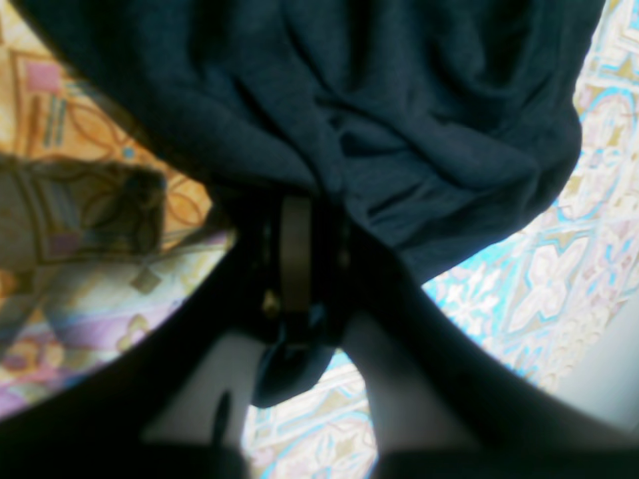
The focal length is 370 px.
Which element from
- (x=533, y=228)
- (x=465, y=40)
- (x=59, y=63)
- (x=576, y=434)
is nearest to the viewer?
(x=576, y=434)

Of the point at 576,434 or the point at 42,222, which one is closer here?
the point at 576,434

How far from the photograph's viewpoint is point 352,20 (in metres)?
0.108

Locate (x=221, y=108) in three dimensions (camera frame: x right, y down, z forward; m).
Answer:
(-0.026, -0.035, 0.096)

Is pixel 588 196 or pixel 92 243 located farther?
pixel 588 196

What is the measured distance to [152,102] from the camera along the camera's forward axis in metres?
0.091

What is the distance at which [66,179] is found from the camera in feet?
0.322

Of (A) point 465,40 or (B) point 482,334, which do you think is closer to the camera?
(A) point 465,40

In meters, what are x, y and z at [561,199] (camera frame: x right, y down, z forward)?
(0.154, -0.025, 0.236)

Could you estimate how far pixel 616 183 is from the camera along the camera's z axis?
0.879ft

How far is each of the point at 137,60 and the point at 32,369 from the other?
0.098 meters

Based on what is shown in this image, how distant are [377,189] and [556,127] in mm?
92

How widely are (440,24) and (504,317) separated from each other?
0.202 metres

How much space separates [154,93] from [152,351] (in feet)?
0.210

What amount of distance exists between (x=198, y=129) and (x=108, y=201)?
0.037 metres

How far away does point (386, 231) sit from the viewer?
0.146 m

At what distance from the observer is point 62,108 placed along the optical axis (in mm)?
93

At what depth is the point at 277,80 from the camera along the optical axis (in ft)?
0.326

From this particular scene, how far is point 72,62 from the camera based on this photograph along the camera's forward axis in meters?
0.089

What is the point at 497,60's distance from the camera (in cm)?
13.0

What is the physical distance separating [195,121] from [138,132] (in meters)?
0.022

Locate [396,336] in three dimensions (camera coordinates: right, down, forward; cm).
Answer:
(1.4, 1.7, 6.5)

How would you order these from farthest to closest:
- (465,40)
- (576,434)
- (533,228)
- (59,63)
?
(533,228)
(465,40)
(59,63)
(576,434)
